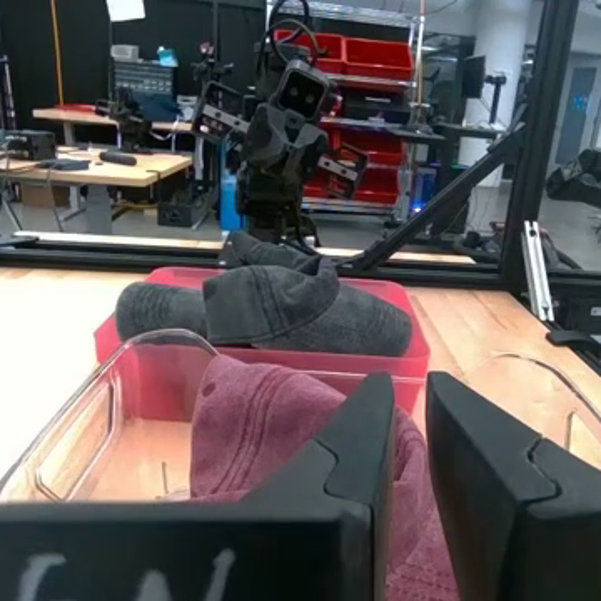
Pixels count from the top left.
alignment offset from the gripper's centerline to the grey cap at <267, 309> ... left: 0.084 m, down: 0.090 m
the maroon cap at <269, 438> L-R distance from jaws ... left: 0.056 m
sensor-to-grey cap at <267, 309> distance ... 0.419 m
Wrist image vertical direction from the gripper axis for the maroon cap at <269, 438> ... down
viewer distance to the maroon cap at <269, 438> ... 0.266 m
